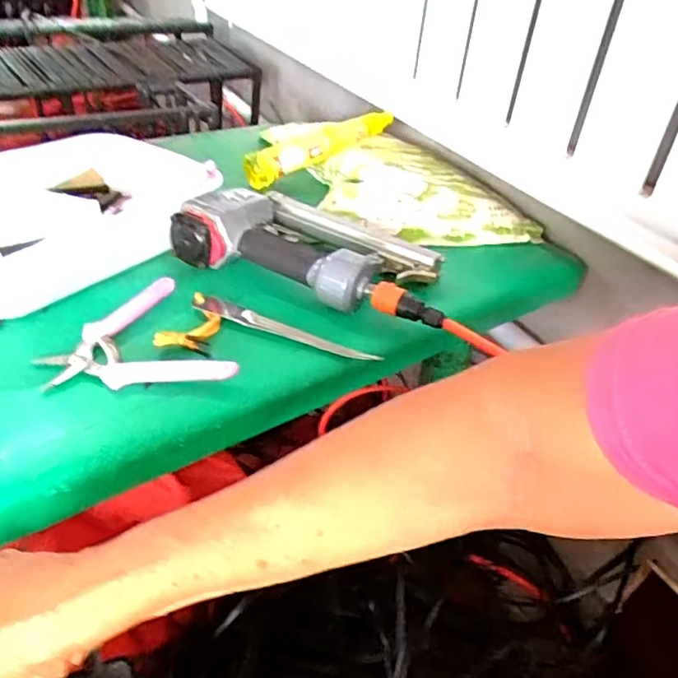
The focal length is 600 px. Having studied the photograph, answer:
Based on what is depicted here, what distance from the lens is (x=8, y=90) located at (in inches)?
38.05

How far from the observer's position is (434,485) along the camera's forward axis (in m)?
0.278

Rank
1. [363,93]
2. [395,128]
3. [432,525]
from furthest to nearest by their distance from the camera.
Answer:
[363,93] > [395,128] > [432,525]

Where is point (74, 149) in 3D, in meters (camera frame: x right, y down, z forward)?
(-0.303, -0.218, 0.683)

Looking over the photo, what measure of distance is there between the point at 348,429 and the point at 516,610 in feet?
1.886

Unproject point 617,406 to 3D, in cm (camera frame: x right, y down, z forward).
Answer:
(10.5, 2.5, 22.5)

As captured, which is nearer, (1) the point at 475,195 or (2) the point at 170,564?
(2) the point at 170,564

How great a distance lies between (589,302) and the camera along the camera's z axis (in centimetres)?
67.3

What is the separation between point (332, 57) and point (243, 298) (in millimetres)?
557

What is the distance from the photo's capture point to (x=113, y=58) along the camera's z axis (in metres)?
1.123

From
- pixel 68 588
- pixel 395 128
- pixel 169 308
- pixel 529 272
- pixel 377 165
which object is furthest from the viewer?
pixel 395 128

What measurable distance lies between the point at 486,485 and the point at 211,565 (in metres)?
0.132

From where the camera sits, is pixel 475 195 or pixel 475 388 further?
pixel 475 195

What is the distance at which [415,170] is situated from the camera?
749mm

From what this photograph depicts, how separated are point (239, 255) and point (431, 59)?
1.482 ft

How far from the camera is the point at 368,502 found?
10.84 inches

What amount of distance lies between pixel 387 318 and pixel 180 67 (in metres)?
0.875

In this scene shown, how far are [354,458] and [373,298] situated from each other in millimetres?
269

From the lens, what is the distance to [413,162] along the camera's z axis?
772 millimetres

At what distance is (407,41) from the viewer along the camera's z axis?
80.4cm

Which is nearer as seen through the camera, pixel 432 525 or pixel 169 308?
pixel 432 525

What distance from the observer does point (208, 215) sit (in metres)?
0.557

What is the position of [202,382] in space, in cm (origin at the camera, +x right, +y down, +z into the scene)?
(-10.4, 3.3, 45.6)
